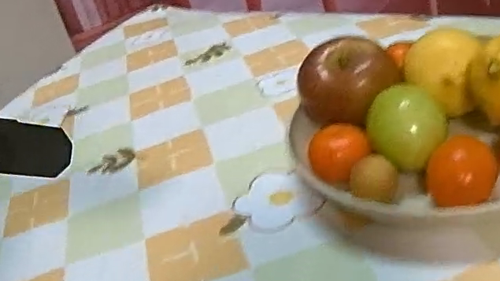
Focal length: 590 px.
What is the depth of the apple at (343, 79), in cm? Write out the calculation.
Actual size ~ 6.1 cm
Edges: (311, 118), (375, 42)
Size in the image = sqrt((375 - 311)**2 + (118 - 42)**2) = 99 px
Distance from the camera = focal length * actual size / size in the image = 590 * 6.1 / 99 = 36.4 cm
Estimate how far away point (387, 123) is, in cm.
31.5
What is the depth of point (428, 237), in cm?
29.9
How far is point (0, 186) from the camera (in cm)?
44.2
